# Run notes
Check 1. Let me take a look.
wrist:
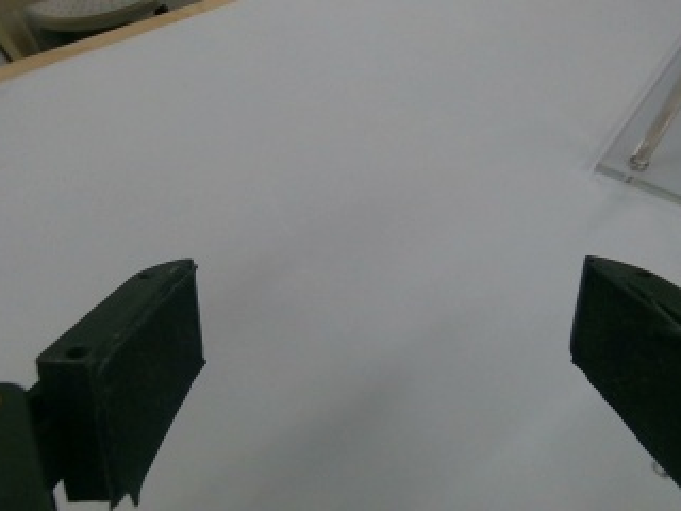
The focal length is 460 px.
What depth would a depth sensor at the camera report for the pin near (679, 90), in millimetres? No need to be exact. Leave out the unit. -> 233
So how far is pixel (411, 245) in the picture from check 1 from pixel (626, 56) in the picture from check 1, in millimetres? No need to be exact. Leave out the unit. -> 185
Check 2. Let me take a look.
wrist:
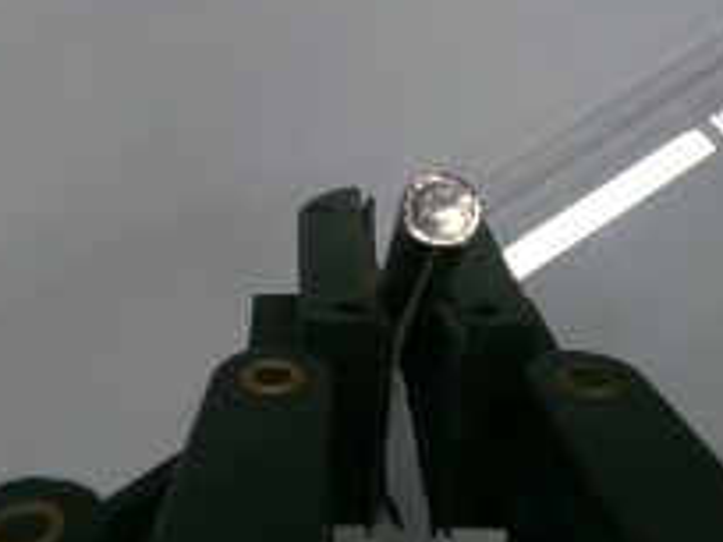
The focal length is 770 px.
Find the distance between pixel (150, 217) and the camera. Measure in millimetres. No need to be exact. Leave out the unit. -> 131
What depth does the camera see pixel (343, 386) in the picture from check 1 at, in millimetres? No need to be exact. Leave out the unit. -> 157
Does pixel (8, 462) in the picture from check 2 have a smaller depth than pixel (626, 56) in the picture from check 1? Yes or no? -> Yes.
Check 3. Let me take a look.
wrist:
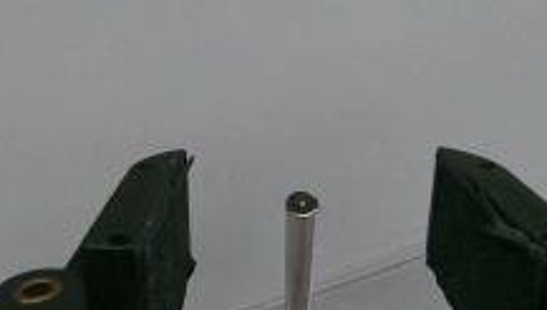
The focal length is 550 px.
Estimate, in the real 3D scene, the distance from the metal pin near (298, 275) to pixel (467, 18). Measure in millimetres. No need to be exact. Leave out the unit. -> 178
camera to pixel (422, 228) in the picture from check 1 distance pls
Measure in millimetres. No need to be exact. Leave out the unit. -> 197
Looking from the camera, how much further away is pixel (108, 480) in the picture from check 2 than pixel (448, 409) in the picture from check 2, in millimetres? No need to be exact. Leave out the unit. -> 37
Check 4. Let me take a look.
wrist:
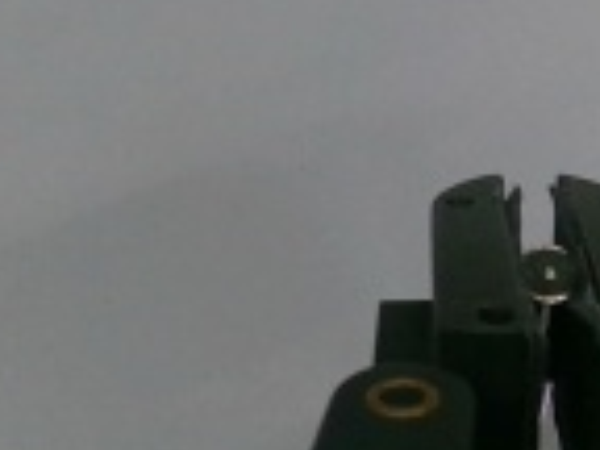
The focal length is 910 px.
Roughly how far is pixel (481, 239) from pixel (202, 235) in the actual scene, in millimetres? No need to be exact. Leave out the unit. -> 76
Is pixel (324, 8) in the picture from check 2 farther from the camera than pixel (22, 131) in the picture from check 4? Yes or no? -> No.
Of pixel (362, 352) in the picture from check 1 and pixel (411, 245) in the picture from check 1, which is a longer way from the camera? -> pixel (411, 245) in the picture from check 1
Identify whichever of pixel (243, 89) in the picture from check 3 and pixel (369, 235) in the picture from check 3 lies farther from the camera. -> pixel (243, 89) in the picture from check 3
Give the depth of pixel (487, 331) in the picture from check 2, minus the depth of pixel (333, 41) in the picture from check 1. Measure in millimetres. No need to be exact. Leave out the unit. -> -221
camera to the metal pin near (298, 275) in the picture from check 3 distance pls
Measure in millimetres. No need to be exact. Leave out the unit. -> 125
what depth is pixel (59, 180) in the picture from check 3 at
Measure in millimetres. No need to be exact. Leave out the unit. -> 196
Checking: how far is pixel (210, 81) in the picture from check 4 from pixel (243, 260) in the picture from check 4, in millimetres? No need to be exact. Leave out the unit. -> 36
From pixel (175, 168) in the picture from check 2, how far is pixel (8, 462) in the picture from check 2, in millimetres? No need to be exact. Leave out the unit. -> 55
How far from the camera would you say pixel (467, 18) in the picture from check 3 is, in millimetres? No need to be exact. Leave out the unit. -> 254
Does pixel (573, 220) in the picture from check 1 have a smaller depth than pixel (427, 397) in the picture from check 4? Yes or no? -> No.
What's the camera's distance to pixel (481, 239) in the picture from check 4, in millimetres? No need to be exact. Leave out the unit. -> 93
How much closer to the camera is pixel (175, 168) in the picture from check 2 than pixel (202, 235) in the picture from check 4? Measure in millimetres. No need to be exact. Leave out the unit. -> 26
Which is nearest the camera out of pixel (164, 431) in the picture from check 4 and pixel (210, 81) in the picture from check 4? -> pixel (164, 431) in the picture from check 4
